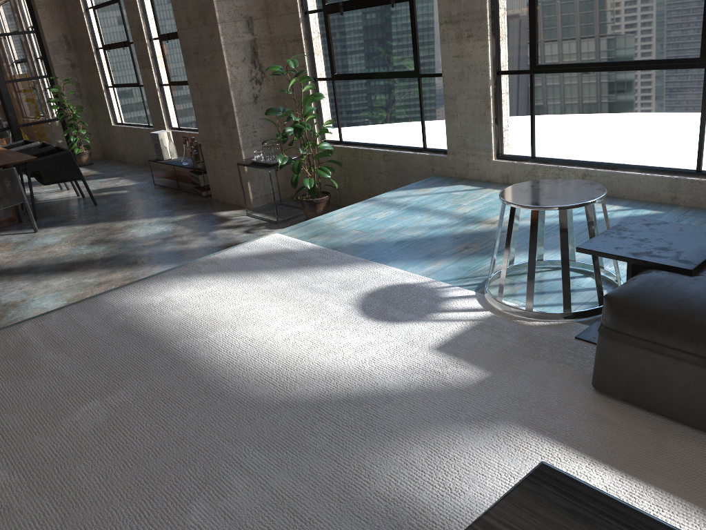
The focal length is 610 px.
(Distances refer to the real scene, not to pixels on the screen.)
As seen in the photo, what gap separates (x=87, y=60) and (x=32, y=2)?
1339 mm

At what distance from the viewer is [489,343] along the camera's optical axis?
2470mm

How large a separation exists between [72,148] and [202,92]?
506 centimetres

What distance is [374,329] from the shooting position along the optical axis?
8.84 ft

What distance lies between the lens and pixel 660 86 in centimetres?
369

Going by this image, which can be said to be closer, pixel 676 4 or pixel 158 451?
pixel 158 451

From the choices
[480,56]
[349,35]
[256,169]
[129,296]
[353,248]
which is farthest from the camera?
[256,169]

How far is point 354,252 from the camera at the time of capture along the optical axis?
12.0 feet

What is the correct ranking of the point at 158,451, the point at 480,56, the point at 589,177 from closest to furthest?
the point at 158,451 → the point at 589,177 → the point at 480,56

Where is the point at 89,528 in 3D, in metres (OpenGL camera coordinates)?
(-0.76, -0.76, -1.76)

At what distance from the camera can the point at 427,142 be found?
5.28 meters

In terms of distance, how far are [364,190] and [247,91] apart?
1.65 m

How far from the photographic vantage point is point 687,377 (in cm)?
181

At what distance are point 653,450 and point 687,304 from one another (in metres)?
0.44

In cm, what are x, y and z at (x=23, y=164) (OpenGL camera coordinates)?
(-420, 128, -779)

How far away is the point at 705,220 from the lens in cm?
346

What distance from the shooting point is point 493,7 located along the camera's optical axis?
4344mm

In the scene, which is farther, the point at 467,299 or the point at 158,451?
the point at 467,299

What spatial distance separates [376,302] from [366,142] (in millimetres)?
3231

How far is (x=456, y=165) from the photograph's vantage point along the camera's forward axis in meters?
5.02

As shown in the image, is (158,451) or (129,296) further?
(129,296)

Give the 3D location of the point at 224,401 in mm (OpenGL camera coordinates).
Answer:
(-483, -514, -2296)

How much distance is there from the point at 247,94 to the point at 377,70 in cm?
161
